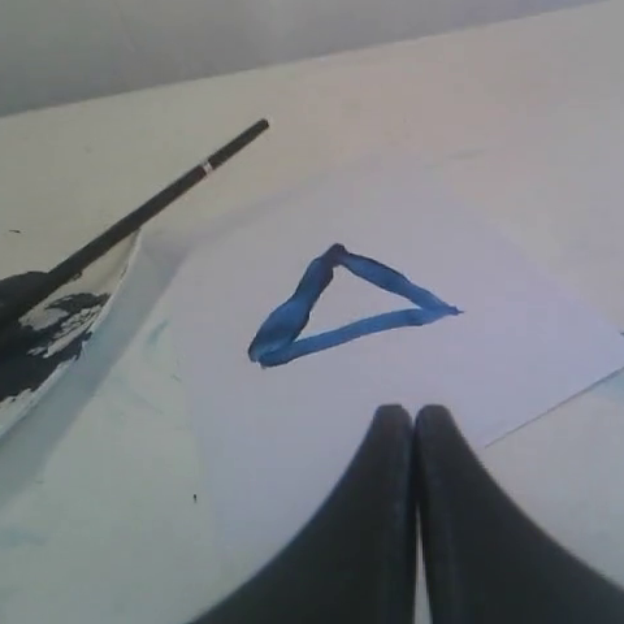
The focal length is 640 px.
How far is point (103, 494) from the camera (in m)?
0.33
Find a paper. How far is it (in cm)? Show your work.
Position in the image: (493, 343)
Edge pixels: (192, 418), (516, 252)
Size in pixels = √((516 − 192)² + (418 − 252)²) = 364 px
Real size ≈ 21.4 cm
Depth = focal length × real size / size in pixels = 640 × 21.4 / 364 = 37.6 cm
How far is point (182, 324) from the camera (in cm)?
41.8
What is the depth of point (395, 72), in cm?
67.0
